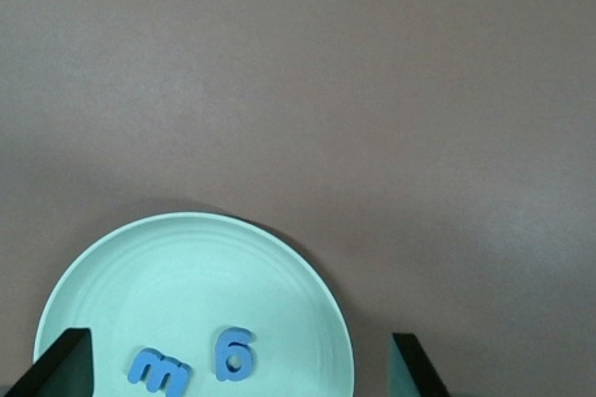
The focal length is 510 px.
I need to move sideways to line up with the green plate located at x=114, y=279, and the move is 9.5 cm to the left.
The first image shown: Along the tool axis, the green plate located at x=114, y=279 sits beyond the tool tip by 16.4 cm.
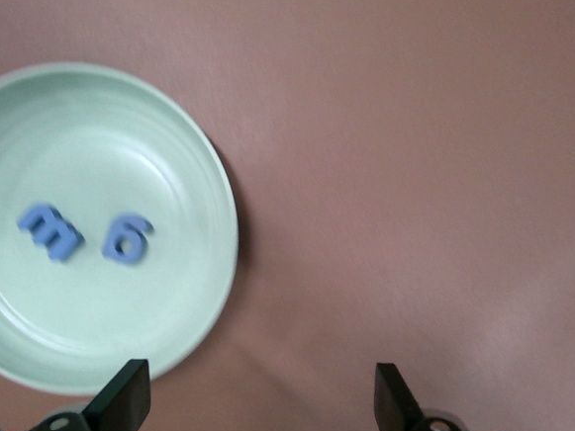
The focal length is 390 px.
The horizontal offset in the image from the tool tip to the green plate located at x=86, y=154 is 12.2 cm to the left.
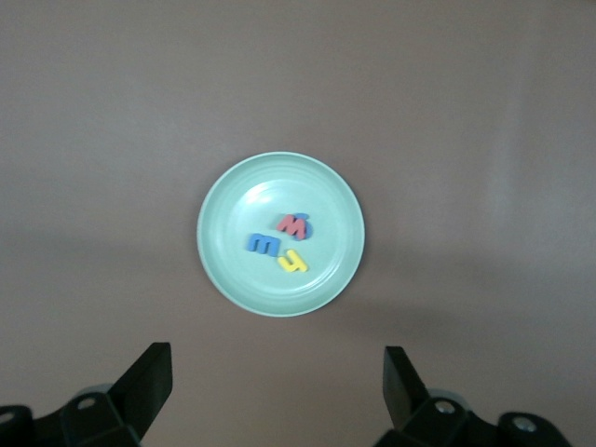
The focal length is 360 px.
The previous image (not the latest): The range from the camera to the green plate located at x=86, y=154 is 25.0 cm.
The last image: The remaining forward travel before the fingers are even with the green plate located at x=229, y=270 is 29.1 cm.
